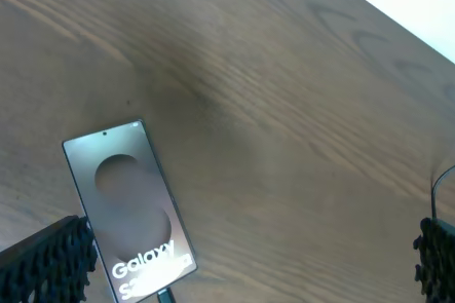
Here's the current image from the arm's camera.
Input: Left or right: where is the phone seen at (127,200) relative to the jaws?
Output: left
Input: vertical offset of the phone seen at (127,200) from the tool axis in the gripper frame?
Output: down by 0.137 metres
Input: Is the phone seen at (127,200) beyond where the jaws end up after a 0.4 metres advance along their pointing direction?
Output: no
